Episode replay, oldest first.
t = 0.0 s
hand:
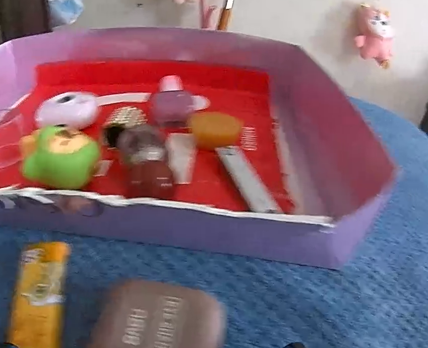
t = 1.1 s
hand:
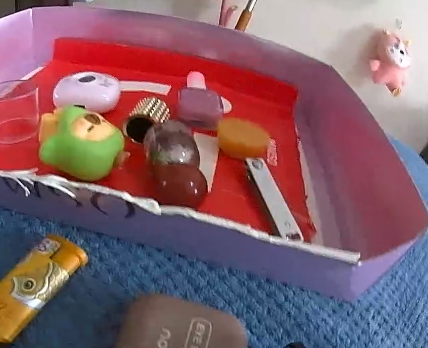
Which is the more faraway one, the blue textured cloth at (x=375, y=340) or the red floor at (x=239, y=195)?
The red floor.
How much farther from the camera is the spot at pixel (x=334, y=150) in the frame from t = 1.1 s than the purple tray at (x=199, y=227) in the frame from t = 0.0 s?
10.2 centimeters.
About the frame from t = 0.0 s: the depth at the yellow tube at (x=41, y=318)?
Around 9.9 centimeters.
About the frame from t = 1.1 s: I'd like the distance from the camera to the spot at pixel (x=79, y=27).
Around 27.2 centimeters.
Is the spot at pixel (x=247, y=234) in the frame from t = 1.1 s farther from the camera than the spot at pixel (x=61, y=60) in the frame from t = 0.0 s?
No.
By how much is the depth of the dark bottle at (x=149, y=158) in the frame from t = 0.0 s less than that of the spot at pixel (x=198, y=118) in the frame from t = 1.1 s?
6.1 centimeters.
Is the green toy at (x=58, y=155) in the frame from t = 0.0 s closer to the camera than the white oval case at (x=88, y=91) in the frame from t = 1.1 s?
Yes.
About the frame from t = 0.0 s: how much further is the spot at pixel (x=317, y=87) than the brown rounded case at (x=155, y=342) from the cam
Around 13.4 centimeters.
